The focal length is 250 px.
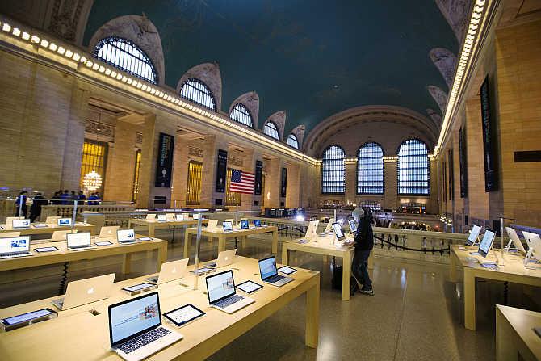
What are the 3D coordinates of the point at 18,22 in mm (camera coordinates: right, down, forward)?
(-9340, -5877, 9359)

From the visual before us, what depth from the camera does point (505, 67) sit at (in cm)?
714

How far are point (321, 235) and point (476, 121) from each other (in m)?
9.62

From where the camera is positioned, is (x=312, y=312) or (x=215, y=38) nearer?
(x=312, y=312)

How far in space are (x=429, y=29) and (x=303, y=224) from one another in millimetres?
11883

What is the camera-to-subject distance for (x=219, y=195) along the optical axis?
18.4 m

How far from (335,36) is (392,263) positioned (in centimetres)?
1446

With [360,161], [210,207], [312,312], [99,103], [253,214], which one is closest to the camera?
[312,312]

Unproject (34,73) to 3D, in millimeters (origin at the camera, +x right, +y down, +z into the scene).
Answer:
(-9180, -4143, 9797)

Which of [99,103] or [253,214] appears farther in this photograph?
[253,214]

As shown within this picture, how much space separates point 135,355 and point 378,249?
783 centimetres

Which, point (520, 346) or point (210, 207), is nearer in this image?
point (520, 346)

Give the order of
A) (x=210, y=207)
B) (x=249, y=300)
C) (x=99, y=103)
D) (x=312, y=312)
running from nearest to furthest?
(x=249, y=300) → (x=312, y=312) → (x=99, y=103) → (x=210, y=207)

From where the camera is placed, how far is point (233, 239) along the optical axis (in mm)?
10820

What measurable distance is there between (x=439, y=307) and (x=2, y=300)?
710 cm

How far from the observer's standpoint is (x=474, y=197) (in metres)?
10.6

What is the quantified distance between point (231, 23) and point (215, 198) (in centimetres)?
1093

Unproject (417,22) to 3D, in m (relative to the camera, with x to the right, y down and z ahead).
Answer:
(7.49, -8.09, 12.88)

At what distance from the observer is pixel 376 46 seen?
16219 millimetres

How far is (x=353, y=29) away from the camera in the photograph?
15172 millimetres

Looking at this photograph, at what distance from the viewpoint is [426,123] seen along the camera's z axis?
85.0 feet

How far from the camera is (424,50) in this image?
14664 mm

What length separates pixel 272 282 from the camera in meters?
2.98
